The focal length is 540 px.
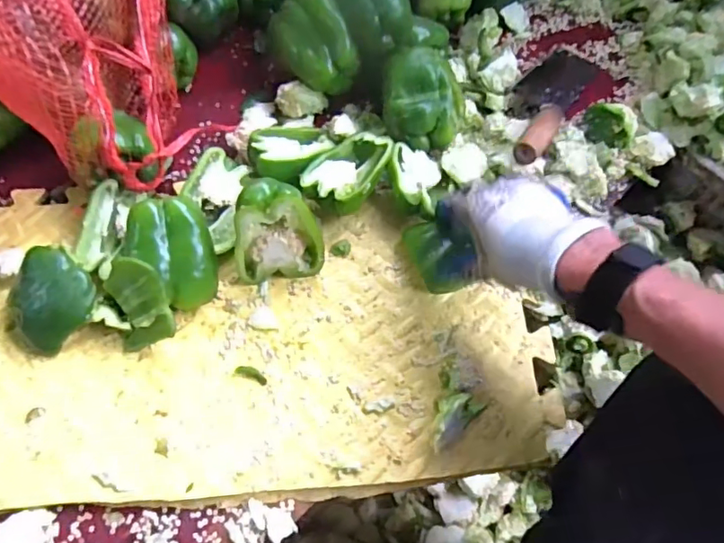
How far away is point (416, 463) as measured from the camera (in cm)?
44.5

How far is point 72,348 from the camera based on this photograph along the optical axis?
0.484 metres

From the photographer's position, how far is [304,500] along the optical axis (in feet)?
1.431

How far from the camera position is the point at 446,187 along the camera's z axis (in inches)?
21.87

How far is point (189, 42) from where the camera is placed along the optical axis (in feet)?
1.989

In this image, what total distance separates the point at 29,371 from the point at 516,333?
436mm

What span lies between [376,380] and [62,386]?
274mm

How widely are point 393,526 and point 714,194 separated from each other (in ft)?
1.698

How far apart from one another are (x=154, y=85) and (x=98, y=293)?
0.213 m

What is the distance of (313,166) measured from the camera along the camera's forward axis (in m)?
0.535

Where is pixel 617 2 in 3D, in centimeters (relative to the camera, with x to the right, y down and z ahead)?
(32.9, -34.7, 69.9)

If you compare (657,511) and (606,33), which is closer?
(657,511)

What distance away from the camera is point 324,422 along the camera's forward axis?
45.7 centimetres

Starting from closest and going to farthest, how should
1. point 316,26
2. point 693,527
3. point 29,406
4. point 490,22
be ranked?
point 693,527 < point 29,406 < point 316,26 < point 490,22

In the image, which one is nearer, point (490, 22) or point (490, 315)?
point (490, 315)

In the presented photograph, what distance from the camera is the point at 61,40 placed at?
46.3 cm

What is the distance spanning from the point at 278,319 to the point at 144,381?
0.128 metres

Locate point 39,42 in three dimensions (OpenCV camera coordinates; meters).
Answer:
(-0.268, -0.190, 0.450)

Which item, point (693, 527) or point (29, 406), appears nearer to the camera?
point (693, 527)

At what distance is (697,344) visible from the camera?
29.6 cm

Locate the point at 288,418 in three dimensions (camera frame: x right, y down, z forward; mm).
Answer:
(-62, 124, 457)

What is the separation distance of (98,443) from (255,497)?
140 millimetres

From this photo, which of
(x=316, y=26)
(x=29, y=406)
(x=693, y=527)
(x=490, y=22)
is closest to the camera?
(x=693, y=527)
